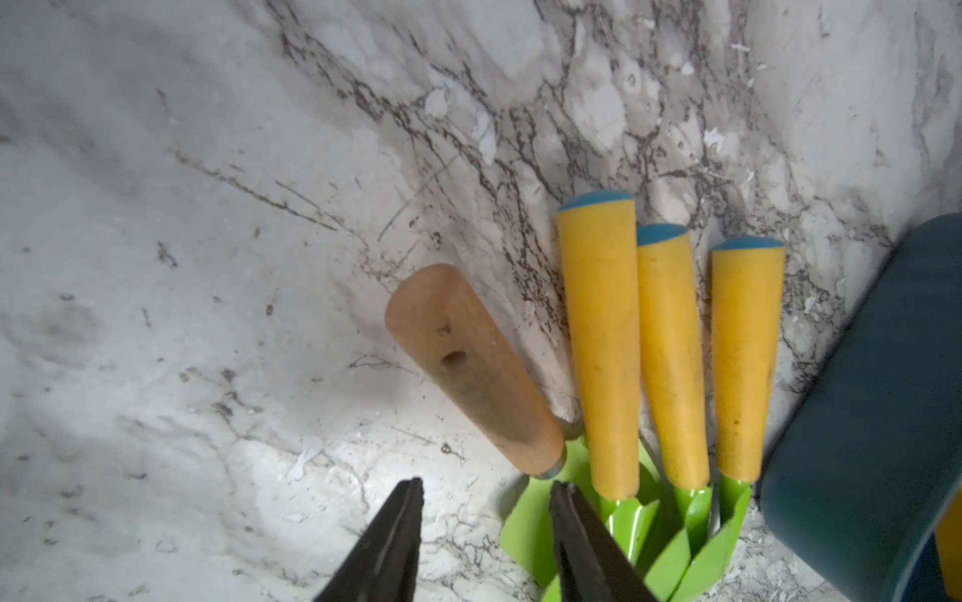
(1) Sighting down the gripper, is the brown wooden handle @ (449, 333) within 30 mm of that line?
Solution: no
